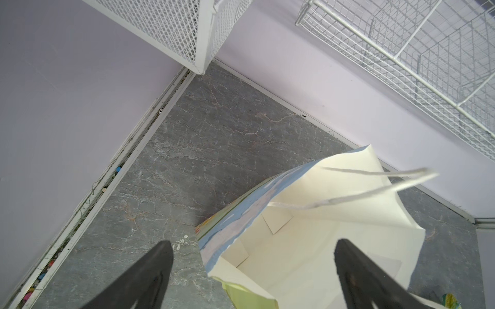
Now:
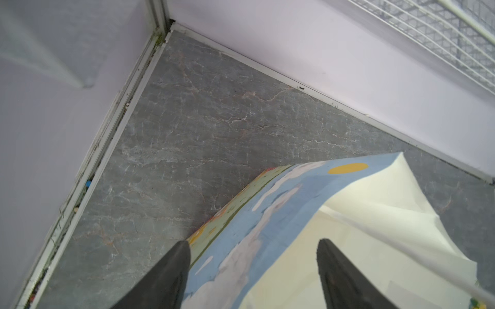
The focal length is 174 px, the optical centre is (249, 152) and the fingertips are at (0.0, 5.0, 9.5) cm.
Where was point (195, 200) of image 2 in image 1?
[208, 194]
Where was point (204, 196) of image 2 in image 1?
[216, 192]
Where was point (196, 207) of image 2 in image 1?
[208, 200]
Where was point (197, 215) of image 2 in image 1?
[208, 207]
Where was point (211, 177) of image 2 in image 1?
[224, 176]
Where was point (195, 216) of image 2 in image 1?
[206, 208]
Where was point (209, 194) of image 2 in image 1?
[220, 190]
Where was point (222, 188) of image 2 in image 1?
[231, 187]
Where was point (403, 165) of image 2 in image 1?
[372, 153]
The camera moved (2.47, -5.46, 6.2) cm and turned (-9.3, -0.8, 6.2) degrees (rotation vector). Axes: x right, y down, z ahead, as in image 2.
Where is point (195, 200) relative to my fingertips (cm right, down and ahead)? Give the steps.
Match in image 1: (208, 194)
Lens distortion: small
Corrected for the turn = (208, 194) rotated by (9.3, 0.8, -6.2) degrees = (215, 169)
Disparity in y = 169 - 200 = -31 px
Pixels from centre = 169 - 152 = 17 px
Depth = (focal length · move down - pixels from centre · move ahead) / disparity = (174 · (-5.46) - 17 · 6.2) / (-31) = (-950.04 - 105.4) / (-31) = -1055.44 / (-31) = 34.0 cm
Right of the camera ≈ -10.5 cm
Down from the camera ≈ 8.8 cm
From the fingertips = (right, down, depth) - fingertips = (-10.5, 8.8, 34.0) - (0.0, 5.0, 9.5) = (-10.5, 3.8, 24.5) cm
Is that point where the fingertips would close? no
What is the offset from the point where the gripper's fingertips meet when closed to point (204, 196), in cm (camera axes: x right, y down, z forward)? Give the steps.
Match in image 1: (216, 192)
Lens distortion: small
Corrected for the turn = (216, 192) rotated by (9.3, 0.8, -6.2) degrees = (222, 166)
Disparity in y = 166 - 196 = -30 px
Pixels from centre = 166 - 152 = 14 px
Depth = (focal length · move down - pixels from centre · move ahead) / disparity = (174 · (-5.46) - 14 · 6.2) / (-30) = (-950.04 - 86.8) / (-30) = -1036.84 / (-30) = 34.6 cm
Right of the camera ≈ -8.9 cm
Down from the camera ≈ 8.3 cm
From the fingertips = (right, down, depth) - fingertips = (-8.9, 8.3, 34.6) - (0.0, 5.0, 9.5) = (-8.9, 3.3, 25.1) cm
Is that point where the fingertips would close? no
